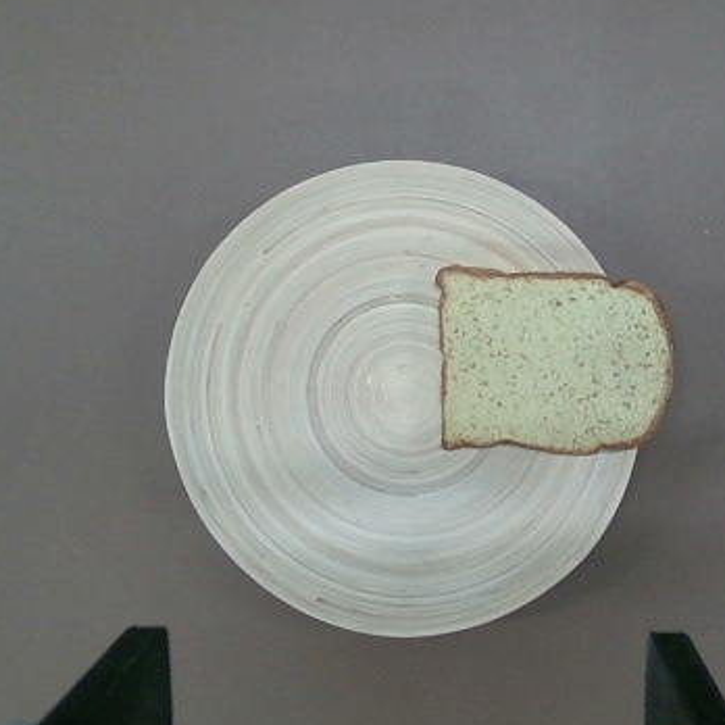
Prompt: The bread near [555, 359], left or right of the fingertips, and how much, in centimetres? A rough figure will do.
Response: 6 right

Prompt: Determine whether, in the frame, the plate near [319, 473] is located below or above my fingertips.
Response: above

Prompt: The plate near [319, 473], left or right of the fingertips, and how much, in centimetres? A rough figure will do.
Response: 8 left

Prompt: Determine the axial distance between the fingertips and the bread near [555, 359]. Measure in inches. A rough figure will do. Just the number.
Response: 13

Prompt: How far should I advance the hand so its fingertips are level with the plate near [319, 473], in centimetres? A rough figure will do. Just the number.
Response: 37

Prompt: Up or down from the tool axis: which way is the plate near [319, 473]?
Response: down

